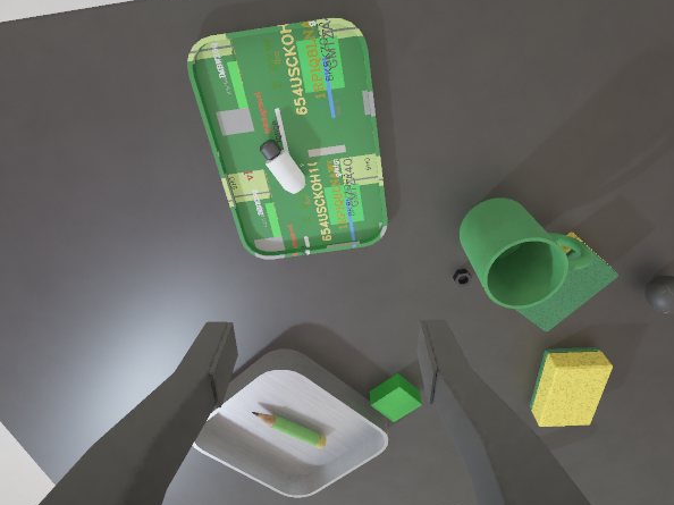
Q1. Which way and how far, on each of its three axes, should the hand travel to reach the block located at column 395, row 397?
A1. Right by 6 cm, then down by 32 cm, then forward by 26 cm

Q2. How far do the arm's fingertips sit from the mug located at column 521, row 263?
A2. 33 cm

Q3. do i go right to grab the tray located at column 308, row 119?
A3. No

